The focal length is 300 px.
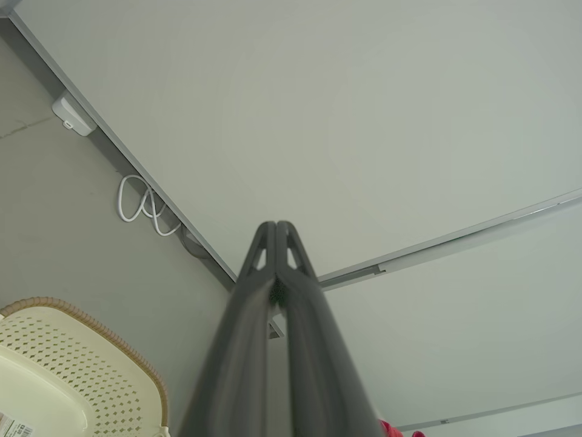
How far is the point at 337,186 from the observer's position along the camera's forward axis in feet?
2.492

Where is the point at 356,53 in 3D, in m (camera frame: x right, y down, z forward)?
(0.133, -0.330, 0.585)

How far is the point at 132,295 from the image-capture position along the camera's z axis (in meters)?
0.670

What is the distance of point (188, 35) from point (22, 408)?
0.683 metres

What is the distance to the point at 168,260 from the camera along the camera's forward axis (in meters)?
0.821

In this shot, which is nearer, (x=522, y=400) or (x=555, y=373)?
(x=555, y=373)

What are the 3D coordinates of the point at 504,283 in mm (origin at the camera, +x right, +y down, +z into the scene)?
(668, 203, 933)

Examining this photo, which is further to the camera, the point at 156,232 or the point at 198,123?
the point at 156,232

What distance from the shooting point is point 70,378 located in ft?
1.503

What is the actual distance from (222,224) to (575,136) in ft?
2.912

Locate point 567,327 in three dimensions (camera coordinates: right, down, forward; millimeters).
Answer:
(980, 386, 1042)

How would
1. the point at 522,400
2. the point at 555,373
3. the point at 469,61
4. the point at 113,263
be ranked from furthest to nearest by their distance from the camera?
the point at 522,400, the point at 555,373, the point at 113,263, the point at 469,61

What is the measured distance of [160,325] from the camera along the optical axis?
2.340 feet

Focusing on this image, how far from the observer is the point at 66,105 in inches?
25.73

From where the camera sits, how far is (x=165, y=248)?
82.4 centimetres

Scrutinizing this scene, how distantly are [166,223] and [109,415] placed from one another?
500 mm

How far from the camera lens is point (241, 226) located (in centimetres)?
84.3

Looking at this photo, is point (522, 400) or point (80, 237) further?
point (522, 400)

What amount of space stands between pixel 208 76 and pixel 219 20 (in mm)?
108

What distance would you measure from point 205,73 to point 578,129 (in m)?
0.839

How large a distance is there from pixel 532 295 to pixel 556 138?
1.791 ft

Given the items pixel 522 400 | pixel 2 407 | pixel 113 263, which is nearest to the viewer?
pixel 2 407

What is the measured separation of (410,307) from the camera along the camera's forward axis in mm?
1014
